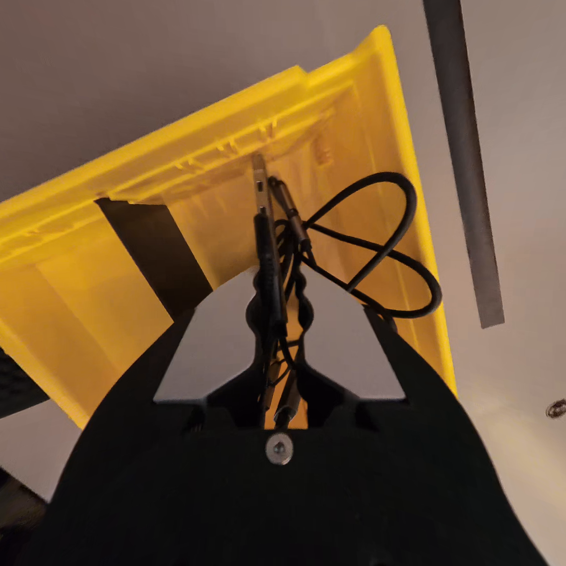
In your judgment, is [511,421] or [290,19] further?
[511,421]

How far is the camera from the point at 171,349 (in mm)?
78

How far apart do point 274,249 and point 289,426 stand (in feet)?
0.62

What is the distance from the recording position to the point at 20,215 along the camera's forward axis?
10.9cm

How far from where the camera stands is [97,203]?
4.65 inches

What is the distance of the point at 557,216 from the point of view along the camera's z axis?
0.712 feet

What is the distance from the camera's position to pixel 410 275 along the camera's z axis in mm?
134

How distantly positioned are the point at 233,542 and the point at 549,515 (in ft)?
2.40

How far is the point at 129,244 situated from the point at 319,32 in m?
0.19

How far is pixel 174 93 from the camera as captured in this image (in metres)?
0.17

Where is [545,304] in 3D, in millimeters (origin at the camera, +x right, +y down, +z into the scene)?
(275, 23, 249)

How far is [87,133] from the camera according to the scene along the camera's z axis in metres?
0.18

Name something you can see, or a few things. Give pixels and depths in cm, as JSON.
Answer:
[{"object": "dark divider", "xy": [153, 245], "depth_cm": 15.0}, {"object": "thin grey hub", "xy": [259, 183], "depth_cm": 13.3}, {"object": "yellow bin", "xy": [214, 147], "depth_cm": 11.7}]

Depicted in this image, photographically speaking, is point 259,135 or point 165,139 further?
point 259,135

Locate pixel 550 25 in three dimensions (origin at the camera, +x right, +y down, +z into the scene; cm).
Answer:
(19.2, -18.5, 17.0)

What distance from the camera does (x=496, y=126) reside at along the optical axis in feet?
0.62

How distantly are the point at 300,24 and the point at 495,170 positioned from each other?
0.19 m

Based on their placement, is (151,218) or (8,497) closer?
(151,218)
